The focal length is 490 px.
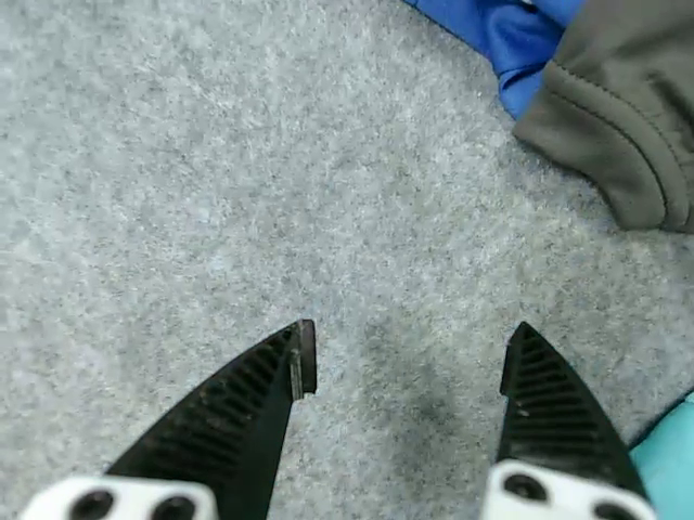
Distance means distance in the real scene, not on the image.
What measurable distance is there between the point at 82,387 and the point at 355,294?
0.320 feet

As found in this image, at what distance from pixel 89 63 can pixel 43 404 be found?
0.378 ft

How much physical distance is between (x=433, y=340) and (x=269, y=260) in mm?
62

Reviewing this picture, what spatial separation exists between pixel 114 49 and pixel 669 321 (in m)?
0.21

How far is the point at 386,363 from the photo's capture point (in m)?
0.17

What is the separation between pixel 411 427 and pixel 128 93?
0.15 metres

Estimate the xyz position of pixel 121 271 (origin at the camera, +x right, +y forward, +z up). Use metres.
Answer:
(-0.071, 0.166, -0.006)

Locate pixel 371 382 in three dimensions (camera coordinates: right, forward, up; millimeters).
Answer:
(13, 170, -44)

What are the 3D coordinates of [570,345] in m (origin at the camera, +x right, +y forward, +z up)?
(0.081, 0.170, -0.031)

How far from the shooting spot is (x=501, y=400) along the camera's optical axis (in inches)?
6.73

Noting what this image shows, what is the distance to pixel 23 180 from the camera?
0.16m

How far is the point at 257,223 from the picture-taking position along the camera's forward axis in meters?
0.17

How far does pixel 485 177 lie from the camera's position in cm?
16.6

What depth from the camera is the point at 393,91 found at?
164 mm

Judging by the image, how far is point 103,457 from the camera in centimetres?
17.0

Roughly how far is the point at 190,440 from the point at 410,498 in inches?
4.46

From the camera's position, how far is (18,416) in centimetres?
16.8

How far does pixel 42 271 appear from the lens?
166 mm
